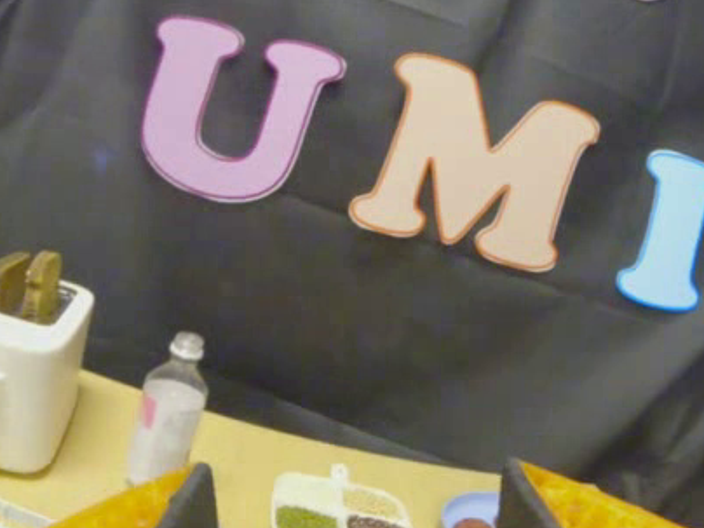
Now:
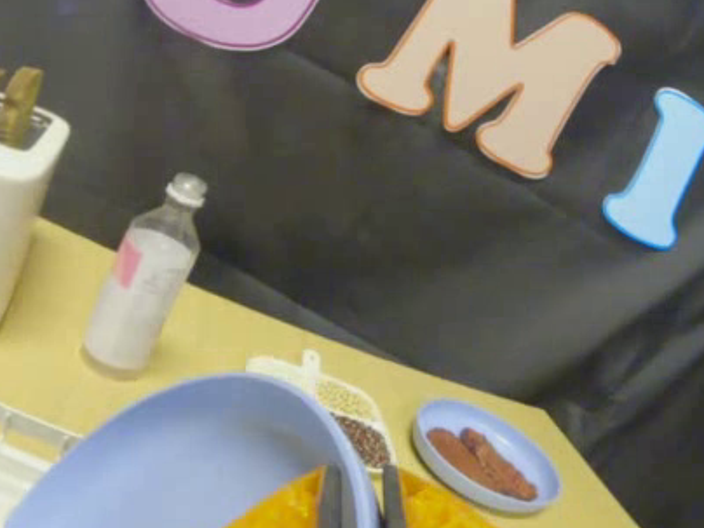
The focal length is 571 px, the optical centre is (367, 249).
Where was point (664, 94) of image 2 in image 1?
[656, 158]
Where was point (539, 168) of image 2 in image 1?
[544, 260]
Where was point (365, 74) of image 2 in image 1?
[356, 206]
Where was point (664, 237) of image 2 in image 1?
[686, 298]
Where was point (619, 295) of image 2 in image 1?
[653, 362]
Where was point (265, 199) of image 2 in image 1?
[291, 332]
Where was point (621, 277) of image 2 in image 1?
[651, 345]
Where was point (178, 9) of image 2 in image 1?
[180, 169]
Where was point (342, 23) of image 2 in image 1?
[327, 160]
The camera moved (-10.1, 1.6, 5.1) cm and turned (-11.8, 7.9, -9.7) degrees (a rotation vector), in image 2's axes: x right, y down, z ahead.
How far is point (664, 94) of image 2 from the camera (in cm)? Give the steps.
In image 1: (656, 158)
Lens distortion: too large to triangulate
Depth ≈ 87.8 cm
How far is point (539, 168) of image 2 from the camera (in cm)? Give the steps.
In image 1: (544, 260)
Lens distortion: too large to triangulate
Depth ≈ 88.6 cm
